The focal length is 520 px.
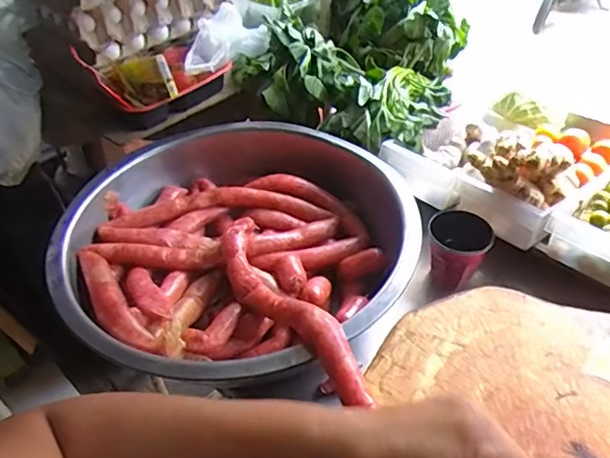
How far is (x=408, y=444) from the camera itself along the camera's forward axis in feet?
0.981

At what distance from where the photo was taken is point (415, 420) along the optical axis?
1.023ft

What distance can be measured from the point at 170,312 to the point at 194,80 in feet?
1.351

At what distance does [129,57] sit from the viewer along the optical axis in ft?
2.860

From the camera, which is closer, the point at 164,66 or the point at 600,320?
the point at 600,320

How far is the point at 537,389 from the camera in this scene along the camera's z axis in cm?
51.6

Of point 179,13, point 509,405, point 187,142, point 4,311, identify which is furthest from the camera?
point 4,311

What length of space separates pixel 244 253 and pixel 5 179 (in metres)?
0.498

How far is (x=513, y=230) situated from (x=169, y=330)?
0.472m

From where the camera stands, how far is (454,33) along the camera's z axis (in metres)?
0.933

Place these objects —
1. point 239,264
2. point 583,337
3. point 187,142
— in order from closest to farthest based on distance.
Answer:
1. point 583,337
2. point 239,264
3. point 187,142

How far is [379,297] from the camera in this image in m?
0.569

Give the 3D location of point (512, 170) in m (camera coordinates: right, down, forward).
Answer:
(0.268, -0.075, 0.676)

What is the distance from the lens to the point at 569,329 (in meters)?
0.565

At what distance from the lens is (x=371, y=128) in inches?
31.64

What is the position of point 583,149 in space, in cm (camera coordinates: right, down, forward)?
(43.4, -12.4, 82.0)

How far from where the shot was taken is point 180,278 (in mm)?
678

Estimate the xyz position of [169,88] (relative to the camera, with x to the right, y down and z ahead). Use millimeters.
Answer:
(-196, -203, 755)

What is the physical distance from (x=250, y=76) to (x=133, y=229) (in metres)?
0.342

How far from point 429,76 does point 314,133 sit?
0.259 m

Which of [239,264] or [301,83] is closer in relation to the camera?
[239,264]

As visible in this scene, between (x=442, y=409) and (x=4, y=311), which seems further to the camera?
(x=4, y=311)

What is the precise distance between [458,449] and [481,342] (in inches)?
11.12
